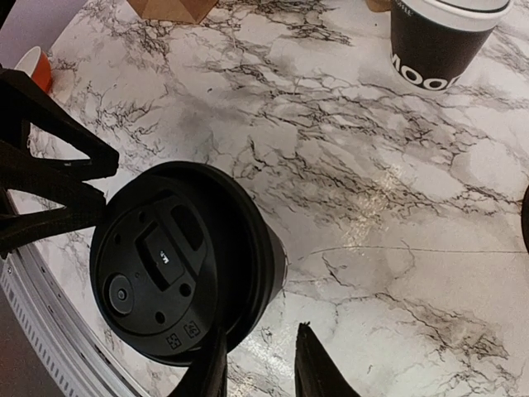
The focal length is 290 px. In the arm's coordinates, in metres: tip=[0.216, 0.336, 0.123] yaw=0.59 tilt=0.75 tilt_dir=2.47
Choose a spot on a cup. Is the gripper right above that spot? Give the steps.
Cup: pixel (438, 36)
Spot straight below the gripper: (302, 302)
Gap right in the image ≈ 0.108 m
Gap up in the image ≈ 0.152 m
Image right, in the arm's axes = (cos(yaw), sin(yaw)) = (cos(0.59), sin(0.59)) = (0.831, 0.556)
Image up, in the arm's axes = (-sin(yaw), cos(yaw)) = (-0.556, 0.831)
Move = gap right × image right + gap up × image up = 0.108 × (0.831, 0.556) + 0.152 × (-0.556, 0.831) = (0.005, 0.186) m
Target = tip + move = (0.216, 0.336) + (0.005, 0.186) = (0.221, 0.522) m
Length of the move = √(0.005² + 0.186²) = 0.186 m
Lined up (within 0.02 m)? 0.186 ≥ 0.02, so no
